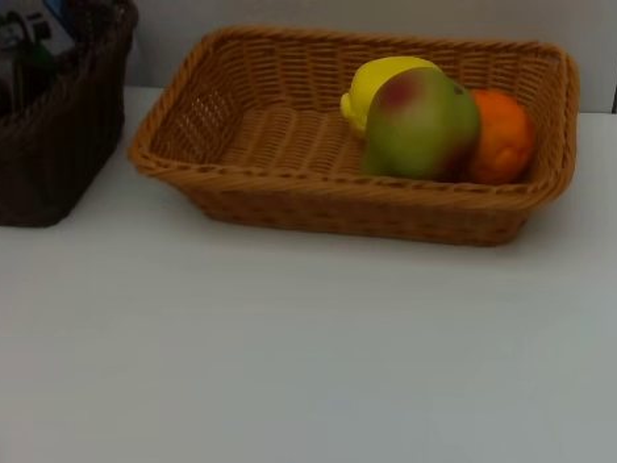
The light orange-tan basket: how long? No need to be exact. roughly 303 millimeters
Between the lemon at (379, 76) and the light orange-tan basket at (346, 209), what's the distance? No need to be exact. roughly 117 millimeters
